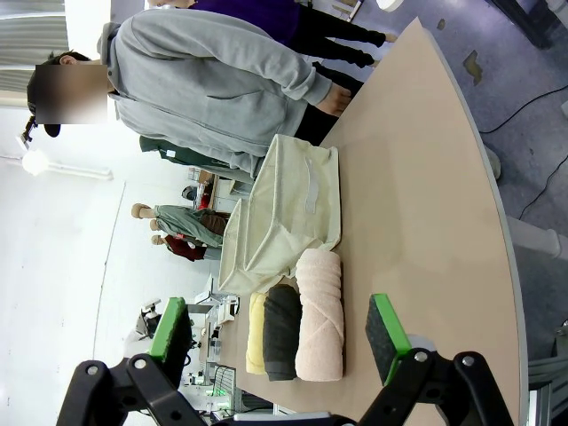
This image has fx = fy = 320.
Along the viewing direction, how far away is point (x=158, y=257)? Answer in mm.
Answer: The depth is 4642 mm.
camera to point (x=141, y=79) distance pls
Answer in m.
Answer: Point (x=141, y=79) sits about 0.695 m away.
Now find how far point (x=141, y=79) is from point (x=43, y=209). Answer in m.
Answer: Estimated: 4.756 m.
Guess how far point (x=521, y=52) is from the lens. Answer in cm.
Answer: Roughly 95.1 cm from the viewpoint.
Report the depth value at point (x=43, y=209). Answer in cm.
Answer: Looks like 401.3 cm.
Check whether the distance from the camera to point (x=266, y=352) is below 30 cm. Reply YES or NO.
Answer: NO
